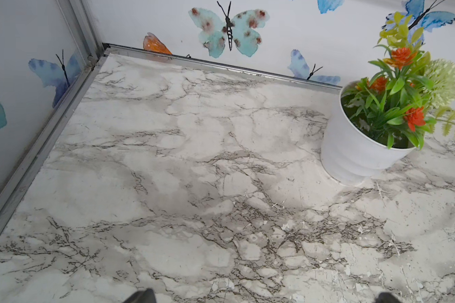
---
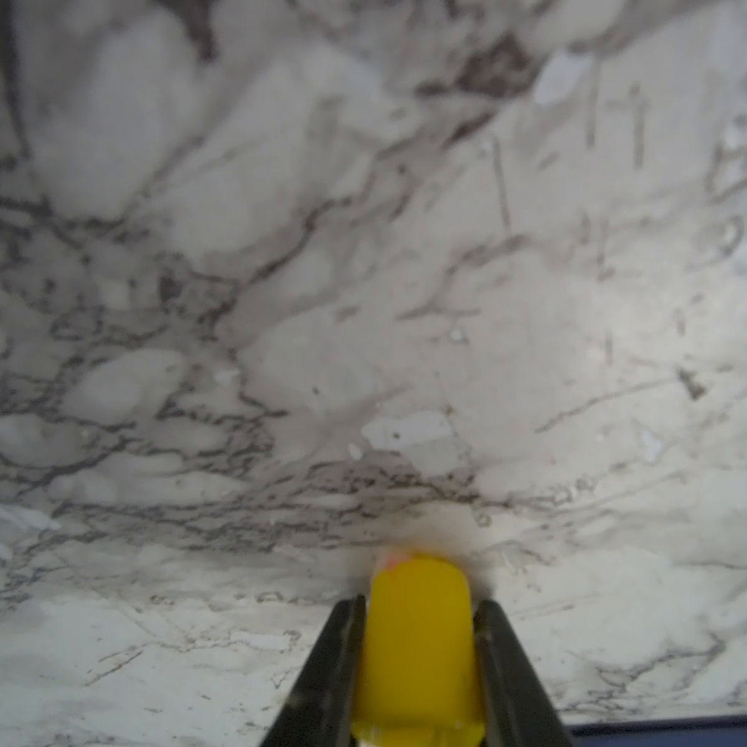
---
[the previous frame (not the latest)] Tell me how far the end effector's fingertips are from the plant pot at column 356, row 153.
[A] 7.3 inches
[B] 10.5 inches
[B] 10.5 inches
